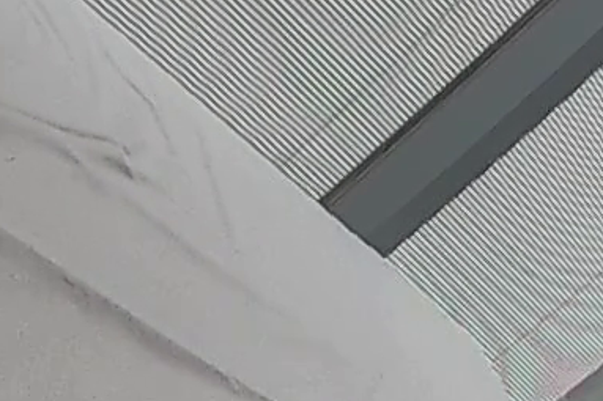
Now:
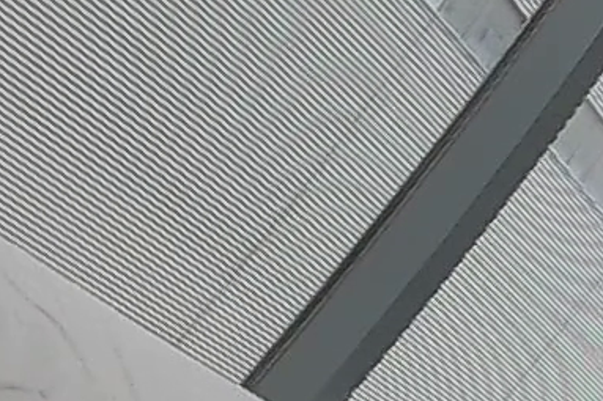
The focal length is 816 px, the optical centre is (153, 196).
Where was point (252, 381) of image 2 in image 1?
[327, 199]
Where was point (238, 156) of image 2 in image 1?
out of view
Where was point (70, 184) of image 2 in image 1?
out of view
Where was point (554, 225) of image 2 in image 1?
out of view
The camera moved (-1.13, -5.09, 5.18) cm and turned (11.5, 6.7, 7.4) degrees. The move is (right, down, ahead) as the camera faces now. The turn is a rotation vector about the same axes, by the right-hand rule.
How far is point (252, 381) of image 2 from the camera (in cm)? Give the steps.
In image 1: (327, 199)
Lens distortion: small
With the camera's turn undone = (327, 199) rotated by (-11.5, -6.7, -7.4) degrees = (241, 347)
Disparity in y = 347 − 381 = -34 px
Pixels from centre = 347 − 196 = 151 px
Depth = (focal length × move down − pixels from centre × move ahead) ÷ disparity = (816 × (-5.09) − 151 × 5.18) ÷ (-34) = (-4153.44 − 782.18) ÷ (-34) = -4935.62 ÷ (-34) = 145.2 cm
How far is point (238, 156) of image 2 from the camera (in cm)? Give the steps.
In image 1: out of view, so can't triangulate
Depth by eye ≈ 129.9 cm
